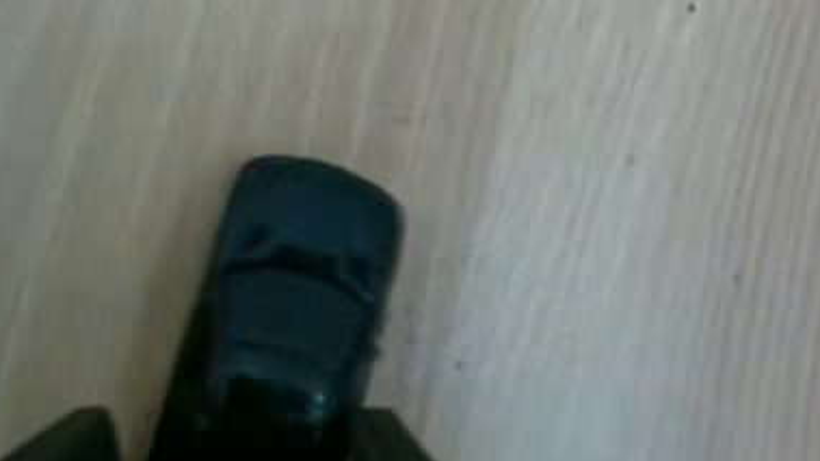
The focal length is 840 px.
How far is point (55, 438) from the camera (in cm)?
10.2
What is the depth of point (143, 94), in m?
0.135
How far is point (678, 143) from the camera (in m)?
0.145
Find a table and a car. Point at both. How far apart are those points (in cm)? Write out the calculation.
Table: at (667, 11), depth ≈ 14.7 cm
Car: at (282, 330), depth ≈ 11.5 cm
Offset in the image plane ≈ 8.4 cm
Depth offset = 14.7 − 11.5 = 3.2 cm
Total distance = √(offset in the image plane² + depth offset²) = √(8.4² + 3.2²) = 9.0 cm
